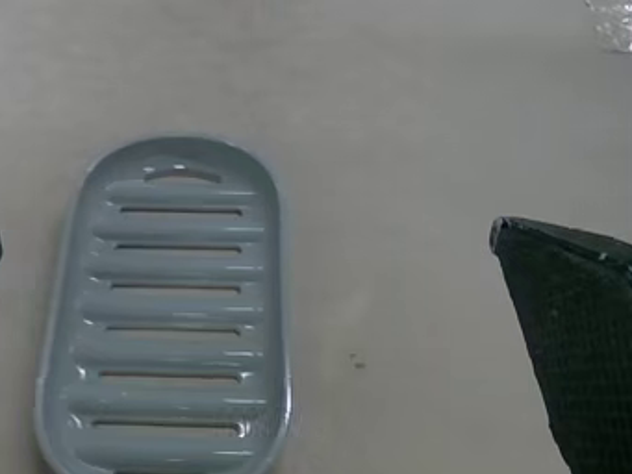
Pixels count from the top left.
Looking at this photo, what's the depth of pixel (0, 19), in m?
0.232 m
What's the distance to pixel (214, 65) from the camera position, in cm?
22.6 cm
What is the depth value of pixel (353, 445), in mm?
161 mm
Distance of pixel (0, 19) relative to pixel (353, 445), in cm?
17.9 cm
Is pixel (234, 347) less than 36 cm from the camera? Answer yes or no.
yes
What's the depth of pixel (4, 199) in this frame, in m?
0.190 m
